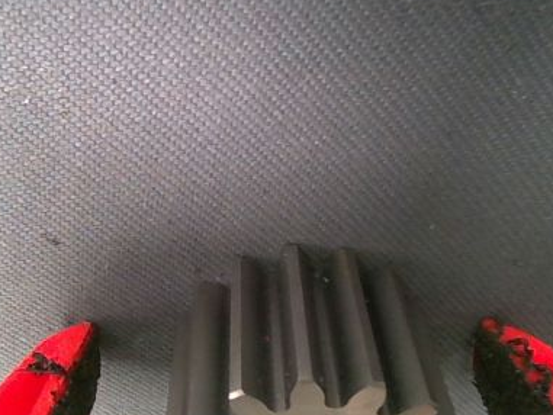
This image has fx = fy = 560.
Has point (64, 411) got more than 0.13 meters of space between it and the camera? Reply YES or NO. NO
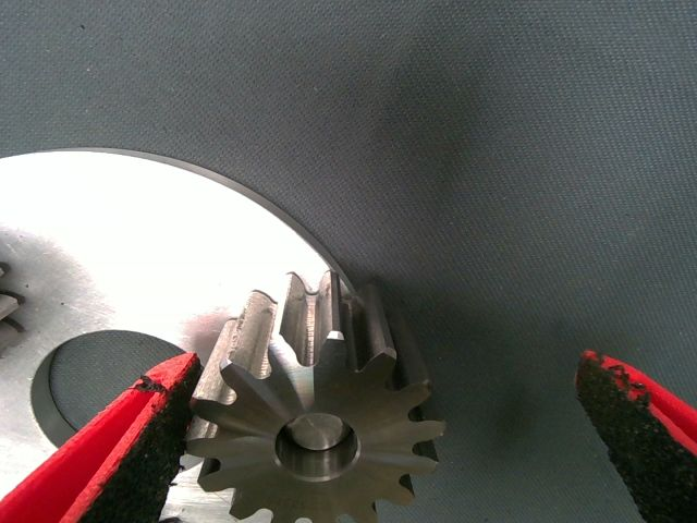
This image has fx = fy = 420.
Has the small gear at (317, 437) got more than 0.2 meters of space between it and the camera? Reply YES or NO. NO
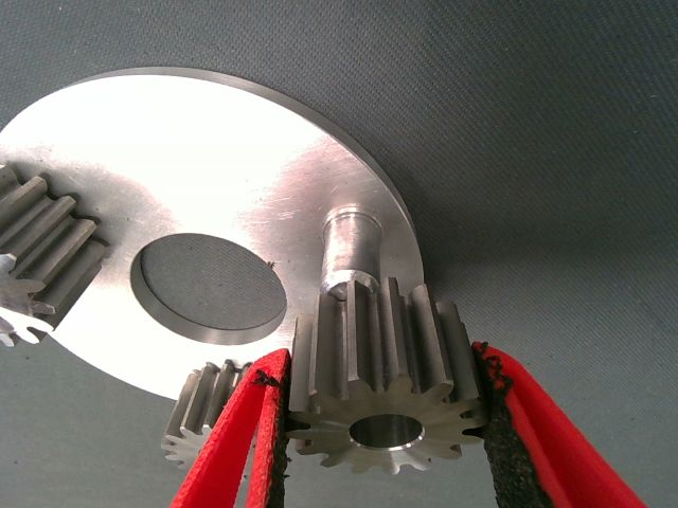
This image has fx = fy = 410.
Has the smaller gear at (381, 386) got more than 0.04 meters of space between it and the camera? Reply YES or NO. YES
